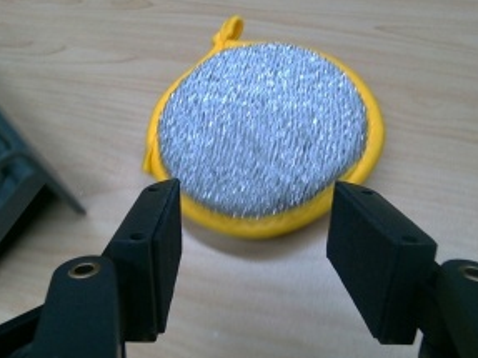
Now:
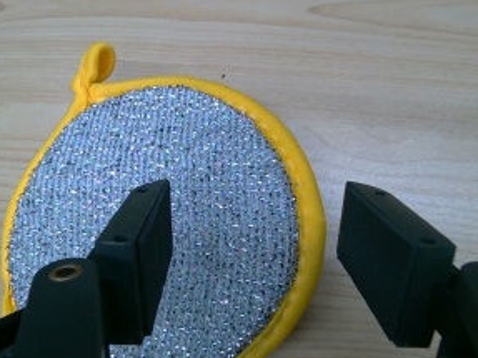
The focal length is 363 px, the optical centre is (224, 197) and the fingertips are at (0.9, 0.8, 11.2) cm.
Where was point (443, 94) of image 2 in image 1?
[469, 83]
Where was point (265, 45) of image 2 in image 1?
[342, 44]
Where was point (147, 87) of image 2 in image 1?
[270, 42]
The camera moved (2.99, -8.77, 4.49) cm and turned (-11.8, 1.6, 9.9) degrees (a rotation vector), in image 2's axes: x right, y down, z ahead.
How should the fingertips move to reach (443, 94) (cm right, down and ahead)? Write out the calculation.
Same point in image 1: (469, 83)
Lens distortion: small
With the camera's turn undone = (469, 83) rotated by (11.8, -1.6, -9.9) degrees = (447, -48)
Disparity in y = -48 - 94 = -142 px
Pixels from centre = -48 - 197 = -245 px
Depth = (focal length * move down - pixels from centre * move ahead) / disparity = (363 * (-8.77) - (-245) * 4.49) / (-142) = (-3183.51 - (-1100.05)) / (-142) = -2083.46 / (-142) = 14.7 cm
Right of the camera = (x - centre x) * depth / focal length = (443 - 224) * 14.7 / 363 = 8.9 cm
Down from the camera = (y - centre y) * depth / focal length = (94 - 197) * 14.7 / 363 = -4.2 cm
From the fingertips = (right, down, depth) - fingertips = (8.9, -4.2, 14.7) - (0.9, 0.8, 11.2) = (8.0, -5.0, 3.5) cm
Between the fingers? no
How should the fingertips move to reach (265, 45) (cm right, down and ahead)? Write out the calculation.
Same point in image 1: (342, 44)
Lens distortion: small
With the camera's turn undone = (342, 44) rotated by (11.8, -1.6, -9.9) degrees = (307, -72)
Disparity in y = -72 - 45 = -117 px
Pixels from centre = -72 - 197 = -269 px
Depth = (focal length * move down - pixels from centre * move ahead) / disparity = (363 * (-8.77) - (-269) * 4.49) / (-117) = (-3183.51 - (-1207.81)) / (-117) = -1975.7 / (-117) = 16.9 cm
Right of the camera = (x - centre x) * depth / focal length = (265 - 224) * 16.9 / 363 = 1.9 cm
Down from the camera = (y - centre y) * depth / focal length = (45 - 197) * 16.9 / 363 = -7.1 cm
From the fingertips = (right, down, depth) - fingertips = (1.9, -7.1, 16.9) - (0.9, 0.8, 11.2) = (1.0, -7.9, 5.7) cm
Between the fingers? no
